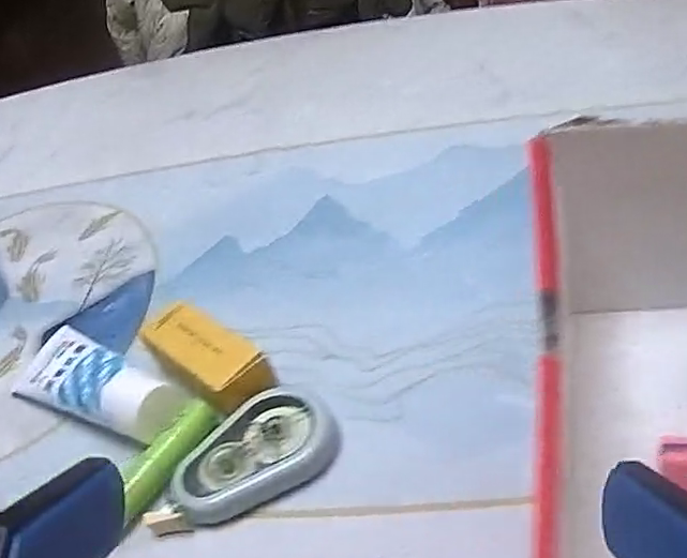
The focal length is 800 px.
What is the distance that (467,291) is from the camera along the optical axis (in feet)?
1.375

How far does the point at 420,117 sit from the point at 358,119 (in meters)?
0.046

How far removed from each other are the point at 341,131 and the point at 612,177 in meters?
0.264

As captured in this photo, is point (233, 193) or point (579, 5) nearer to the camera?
point (233, 193)

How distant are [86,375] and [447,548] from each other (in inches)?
8.05

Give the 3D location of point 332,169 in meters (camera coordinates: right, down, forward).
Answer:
(-0.007, -0.072, 0.527)

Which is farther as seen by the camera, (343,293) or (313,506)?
(343,293)

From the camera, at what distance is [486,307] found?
0.407 metres

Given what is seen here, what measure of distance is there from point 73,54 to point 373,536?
2948mm

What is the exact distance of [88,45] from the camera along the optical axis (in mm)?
2926

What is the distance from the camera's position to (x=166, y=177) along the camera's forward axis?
569 millimetres

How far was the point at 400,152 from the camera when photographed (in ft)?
1.718

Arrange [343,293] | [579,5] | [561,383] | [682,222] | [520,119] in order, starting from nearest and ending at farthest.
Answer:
1. [561,383]
2. [682,222]
3. [343,293]
4. [520,119]
5. [579,5]

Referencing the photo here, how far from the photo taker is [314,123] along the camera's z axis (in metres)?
0.575

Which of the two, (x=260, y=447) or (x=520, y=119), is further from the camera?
(x=520, y=119)

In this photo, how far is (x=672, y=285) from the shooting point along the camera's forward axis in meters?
0.362

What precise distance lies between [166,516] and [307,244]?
0.638ft

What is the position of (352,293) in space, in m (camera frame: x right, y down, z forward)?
(0.005, 0.008, 0.437)

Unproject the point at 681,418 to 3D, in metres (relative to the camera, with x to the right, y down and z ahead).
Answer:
(0.149, 0.062, 0.328)

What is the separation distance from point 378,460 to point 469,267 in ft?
0.419

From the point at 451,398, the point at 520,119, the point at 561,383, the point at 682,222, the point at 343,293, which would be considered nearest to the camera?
the point at 561,383

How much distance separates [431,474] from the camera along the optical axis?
343mm

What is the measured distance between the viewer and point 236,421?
14.57 inches
